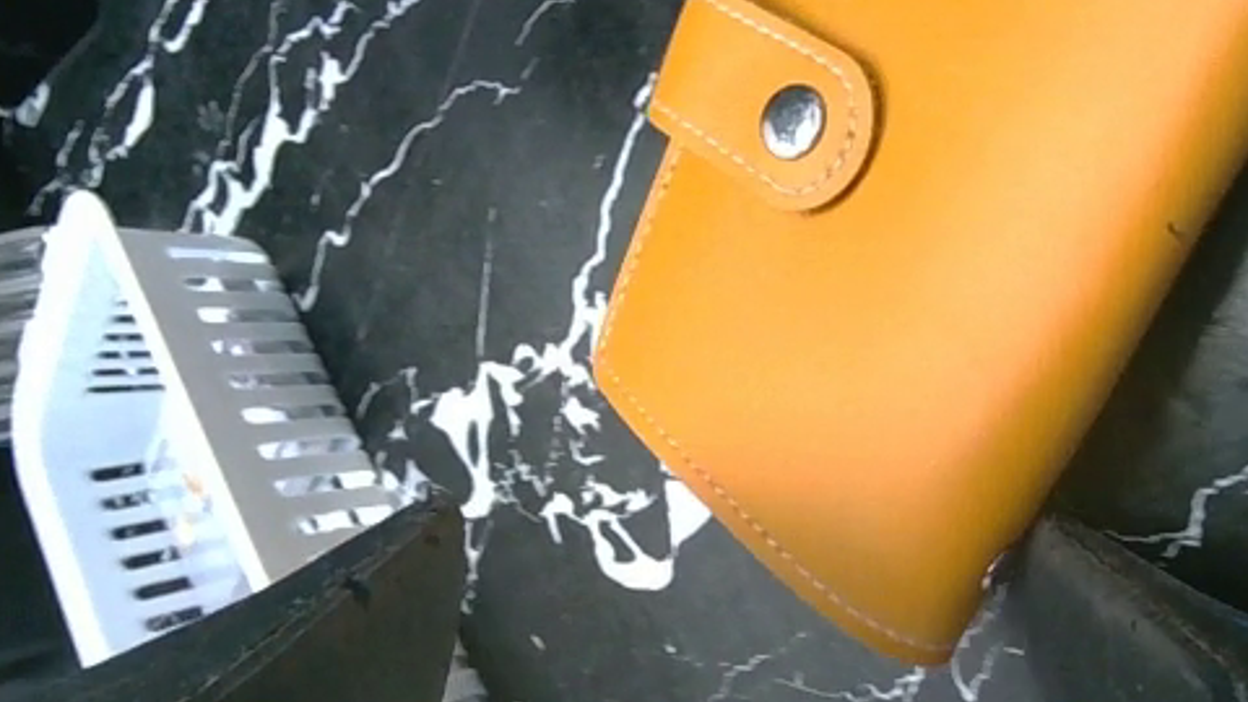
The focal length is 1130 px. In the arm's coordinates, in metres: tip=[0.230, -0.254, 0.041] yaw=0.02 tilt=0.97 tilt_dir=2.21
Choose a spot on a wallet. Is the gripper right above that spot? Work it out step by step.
Wallet: pixel (999, 154)
Where the gripper would land: (759, 524)
Gap right in the image: about 0.033 m
Gap up in the image: about 0.047 m
Image right, in the arm's axes = (cos(yaw), sin(yaw)) = (cos(0.02), sin(0.02)) = (1.000, 0.020)
Image up, in the arm's axes = (-sin(yaw), cos(yaw)) = (-0.020, 1.000)
Move = gap right * image right + gap up * image up = 0.033 * (1.000, 0.020) + 0.047 * (-0.020, 1.000) = (0.032, 0.048) m
New position = tip + move = (0.230, -0.254) + (0.032, 0.048) = (0.262, -0.206) m
Length of the move = sqrt(0.032^2 + 0.048^2) = 0.058 m
Lined up (within 0.02 m)? 0.058 >= 0.02, so no
